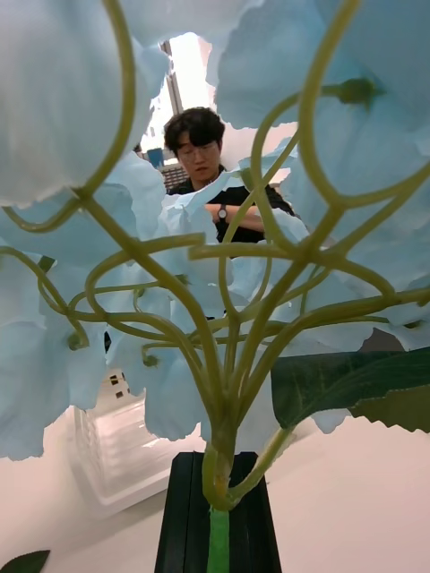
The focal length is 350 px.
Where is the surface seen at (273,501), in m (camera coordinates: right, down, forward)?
(0.089, 0.301, 0.489)

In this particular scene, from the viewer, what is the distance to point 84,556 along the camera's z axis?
0.468 m

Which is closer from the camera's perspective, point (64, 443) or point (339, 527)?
point (339, 527)

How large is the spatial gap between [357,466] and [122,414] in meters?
0.439

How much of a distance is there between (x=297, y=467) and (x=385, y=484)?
0.396 ft

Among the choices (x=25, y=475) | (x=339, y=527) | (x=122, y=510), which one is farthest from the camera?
(x=25, y=475)

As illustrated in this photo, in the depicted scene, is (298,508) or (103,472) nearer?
(298,508)

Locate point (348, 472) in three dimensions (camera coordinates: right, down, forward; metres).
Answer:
(0.202, 0.270, 0.509)

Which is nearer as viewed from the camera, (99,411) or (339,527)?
(339,527)

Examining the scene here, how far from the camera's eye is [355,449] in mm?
542

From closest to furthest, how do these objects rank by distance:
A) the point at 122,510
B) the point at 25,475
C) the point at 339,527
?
the point at 339,527, the point at 122,510, the point at 25,475

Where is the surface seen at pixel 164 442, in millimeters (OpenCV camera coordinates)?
(-81, 275, 621)

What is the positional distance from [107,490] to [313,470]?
0.315 m

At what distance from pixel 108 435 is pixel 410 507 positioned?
0.495 m

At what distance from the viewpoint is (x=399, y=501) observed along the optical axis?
0.457m

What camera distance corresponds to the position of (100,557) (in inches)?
18.26

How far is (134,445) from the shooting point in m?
0.626

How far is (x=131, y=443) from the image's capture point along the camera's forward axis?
0.629 meters

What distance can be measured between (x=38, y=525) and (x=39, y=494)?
0.194 feet

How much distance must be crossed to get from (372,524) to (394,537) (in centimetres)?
2.6

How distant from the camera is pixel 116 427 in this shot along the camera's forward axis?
2.218 ft

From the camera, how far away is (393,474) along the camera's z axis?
1.613 ft

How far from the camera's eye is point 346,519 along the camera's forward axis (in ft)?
1.470
